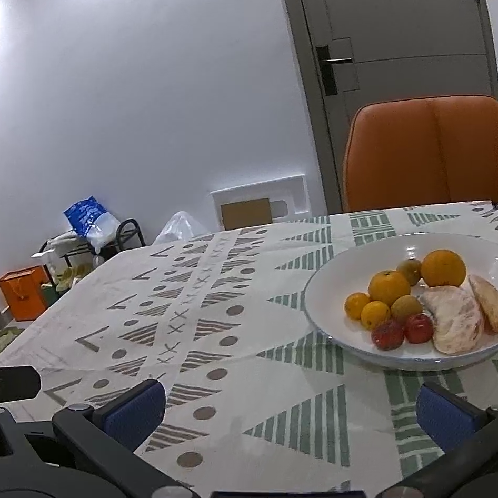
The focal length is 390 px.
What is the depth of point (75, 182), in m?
1.953
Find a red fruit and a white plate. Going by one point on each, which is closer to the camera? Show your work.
Red fruit: pixel (387, 337), depth ≈ 30.0 cm
White plate: pixel (349, 272), depth ≈ 39.0 cm
Depths: 30.0 < 39.0
Closer: red fruit
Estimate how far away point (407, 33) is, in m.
1.395
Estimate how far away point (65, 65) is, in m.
1.621
